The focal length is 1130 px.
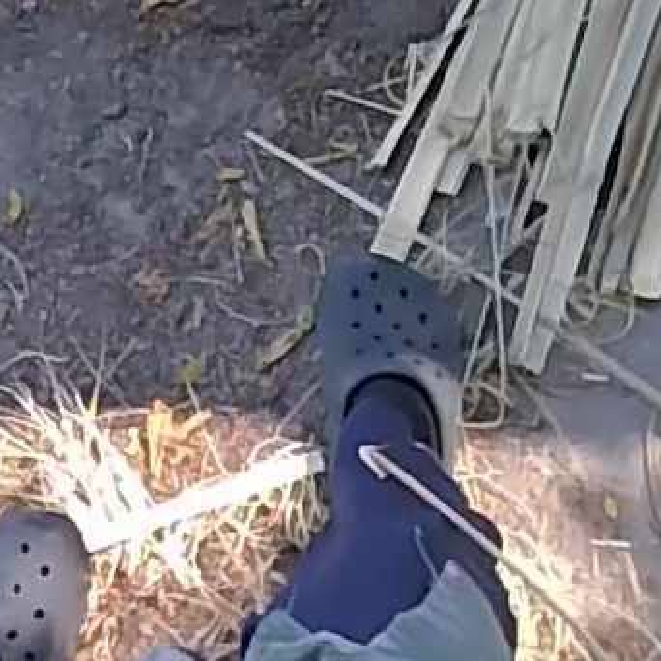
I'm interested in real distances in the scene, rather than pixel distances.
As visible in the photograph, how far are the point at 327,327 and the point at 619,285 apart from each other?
283 millimetres

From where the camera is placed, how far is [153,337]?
3.365 ft

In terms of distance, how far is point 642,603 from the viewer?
92.5 cm

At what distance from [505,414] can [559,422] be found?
47mm

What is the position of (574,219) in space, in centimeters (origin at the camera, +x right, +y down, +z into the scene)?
(22.7, -10.5, 107.4)

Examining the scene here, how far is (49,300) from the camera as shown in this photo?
40.94 inches

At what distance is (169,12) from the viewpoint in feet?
3.98

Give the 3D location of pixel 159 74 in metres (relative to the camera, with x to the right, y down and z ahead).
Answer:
(-0.182, -0.274, 1.181)

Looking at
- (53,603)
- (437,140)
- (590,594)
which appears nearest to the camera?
(53,603)

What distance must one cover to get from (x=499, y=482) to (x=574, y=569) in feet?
0.30

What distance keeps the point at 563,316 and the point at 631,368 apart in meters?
0.07

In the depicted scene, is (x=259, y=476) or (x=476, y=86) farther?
(x=476, y=86)

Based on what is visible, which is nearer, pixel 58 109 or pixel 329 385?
pixel 329 385

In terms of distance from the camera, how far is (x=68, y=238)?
1.08m

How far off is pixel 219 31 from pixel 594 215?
1.454 ft

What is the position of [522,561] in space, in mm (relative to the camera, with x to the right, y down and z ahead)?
(149, 180, 917)

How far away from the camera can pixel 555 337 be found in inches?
40.79

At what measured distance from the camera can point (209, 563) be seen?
901mm

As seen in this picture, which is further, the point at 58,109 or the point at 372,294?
the point at 58,109

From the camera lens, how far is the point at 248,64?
119.0 centimetres

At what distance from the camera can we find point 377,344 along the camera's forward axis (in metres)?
0.95

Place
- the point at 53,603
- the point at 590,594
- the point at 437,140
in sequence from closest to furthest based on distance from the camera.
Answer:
the point at 53,603, the point at 590,594, the point at 437,140

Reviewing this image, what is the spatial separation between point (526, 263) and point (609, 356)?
0.11 m
